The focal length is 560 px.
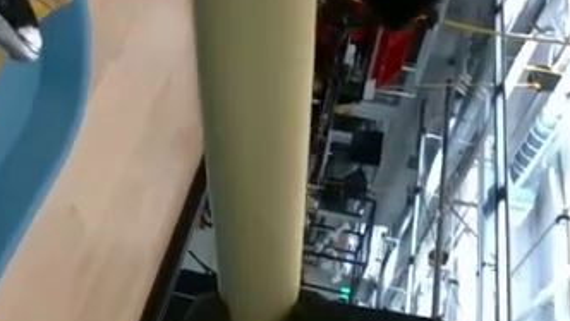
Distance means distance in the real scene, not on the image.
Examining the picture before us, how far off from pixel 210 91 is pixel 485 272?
4.574m

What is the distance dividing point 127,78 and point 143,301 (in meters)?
0.263

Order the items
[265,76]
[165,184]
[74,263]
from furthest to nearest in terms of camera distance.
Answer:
[165,184]
[74,263]
[265,76]

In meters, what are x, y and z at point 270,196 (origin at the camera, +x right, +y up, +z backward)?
(-0.002, -0.005, -0.083)

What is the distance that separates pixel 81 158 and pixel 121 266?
0.152 metres

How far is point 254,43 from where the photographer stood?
7.6 cm

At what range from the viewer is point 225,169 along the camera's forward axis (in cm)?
8.2

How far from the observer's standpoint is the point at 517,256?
430.9 centimetres

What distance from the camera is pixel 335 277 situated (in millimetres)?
4559

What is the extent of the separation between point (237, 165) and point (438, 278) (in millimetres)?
4558

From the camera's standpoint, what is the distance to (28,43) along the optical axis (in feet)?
0.735

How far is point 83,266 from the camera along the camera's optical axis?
1.298 ft

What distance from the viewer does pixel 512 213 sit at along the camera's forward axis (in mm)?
4407

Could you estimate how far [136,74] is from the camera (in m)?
0.439

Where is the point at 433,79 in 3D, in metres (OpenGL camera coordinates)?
(1.171, 0.637, -4.817)

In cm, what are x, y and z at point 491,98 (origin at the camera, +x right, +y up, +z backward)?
(159.0, 46.6, -470.8)

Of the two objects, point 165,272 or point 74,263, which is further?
point 165,272

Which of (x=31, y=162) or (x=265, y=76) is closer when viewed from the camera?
(x=265, y=76)

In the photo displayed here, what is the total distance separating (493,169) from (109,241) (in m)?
4.447

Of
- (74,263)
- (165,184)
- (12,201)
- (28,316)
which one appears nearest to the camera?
(12,201)

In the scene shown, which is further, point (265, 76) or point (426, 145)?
point (426, 145)

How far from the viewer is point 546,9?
4733 mm

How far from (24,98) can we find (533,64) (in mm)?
4881
